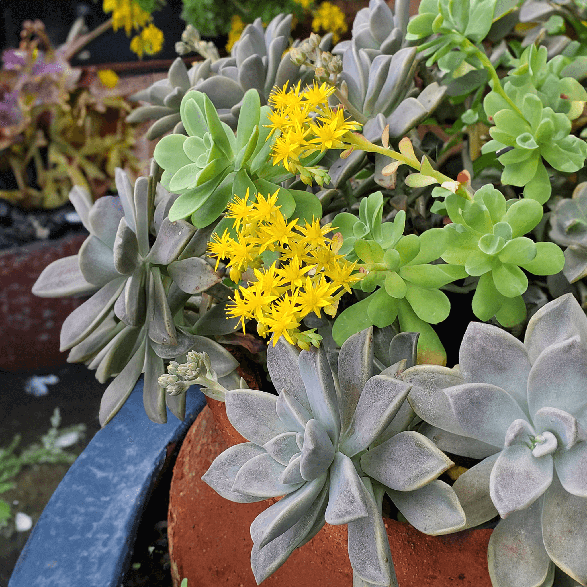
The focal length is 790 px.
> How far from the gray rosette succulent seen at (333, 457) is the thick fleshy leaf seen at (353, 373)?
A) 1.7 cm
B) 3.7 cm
B
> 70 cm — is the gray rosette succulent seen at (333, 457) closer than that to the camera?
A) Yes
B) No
A
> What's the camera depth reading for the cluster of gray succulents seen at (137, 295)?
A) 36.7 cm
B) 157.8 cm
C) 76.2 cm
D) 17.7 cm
A
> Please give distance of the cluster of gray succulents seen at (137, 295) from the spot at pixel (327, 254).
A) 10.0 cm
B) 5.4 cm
A
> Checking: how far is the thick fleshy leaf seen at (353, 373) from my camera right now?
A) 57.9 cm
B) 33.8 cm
B
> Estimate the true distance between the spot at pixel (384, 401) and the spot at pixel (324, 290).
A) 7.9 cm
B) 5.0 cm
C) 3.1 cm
B
